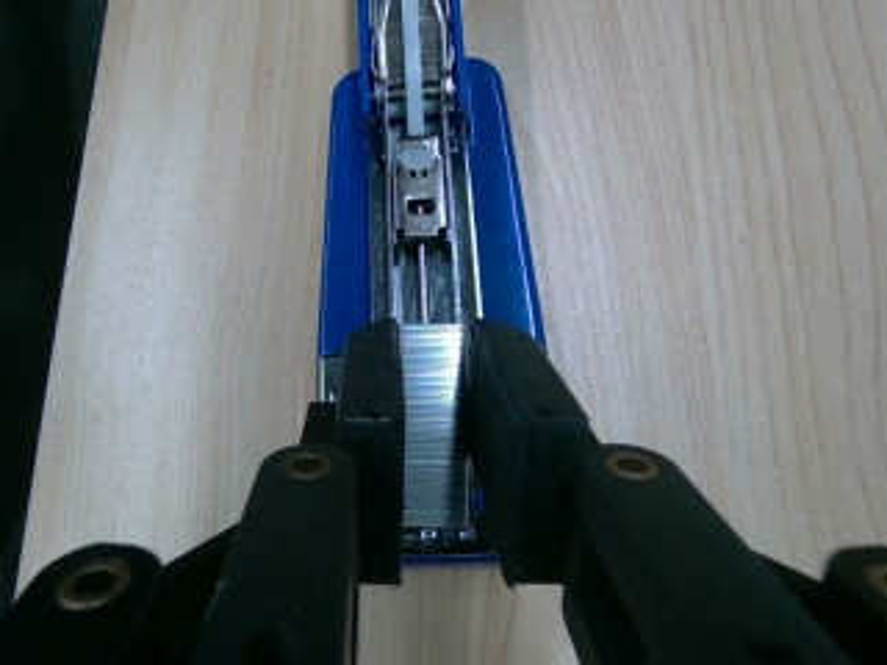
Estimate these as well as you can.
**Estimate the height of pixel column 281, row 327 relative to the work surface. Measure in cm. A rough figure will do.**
0

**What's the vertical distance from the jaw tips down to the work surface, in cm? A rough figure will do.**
4

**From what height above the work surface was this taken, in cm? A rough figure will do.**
16

